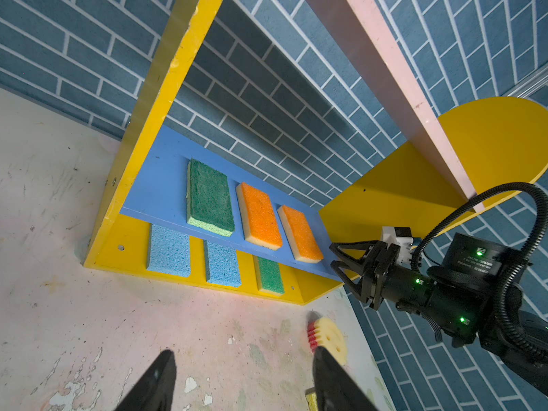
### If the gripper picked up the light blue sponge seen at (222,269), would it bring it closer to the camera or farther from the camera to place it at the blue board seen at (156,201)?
Closer

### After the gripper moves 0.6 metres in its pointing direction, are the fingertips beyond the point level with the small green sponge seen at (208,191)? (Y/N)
Y

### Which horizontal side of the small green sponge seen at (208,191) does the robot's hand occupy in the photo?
Right

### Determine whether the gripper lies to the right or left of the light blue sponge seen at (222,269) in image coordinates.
Right

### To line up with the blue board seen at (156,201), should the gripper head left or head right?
Left

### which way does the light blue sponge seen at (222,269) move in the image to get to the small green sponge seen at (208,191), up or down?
Up

